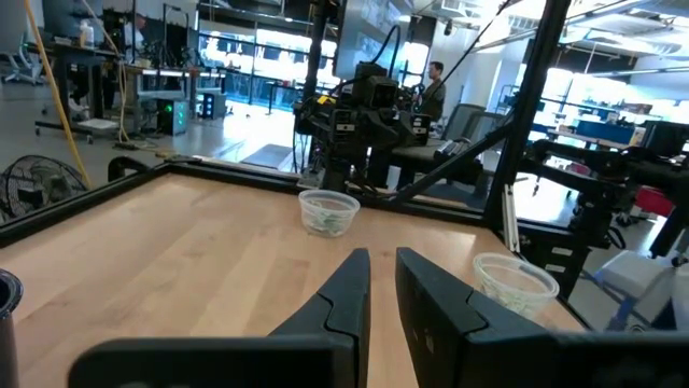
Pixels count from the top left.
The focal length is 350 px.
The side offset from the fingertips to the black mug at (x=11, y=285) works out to 22.7 cm to the left.
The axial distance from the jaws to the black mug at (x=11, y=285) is 9.2 cm.
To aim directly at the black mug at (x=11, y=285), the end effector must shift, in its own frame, down.
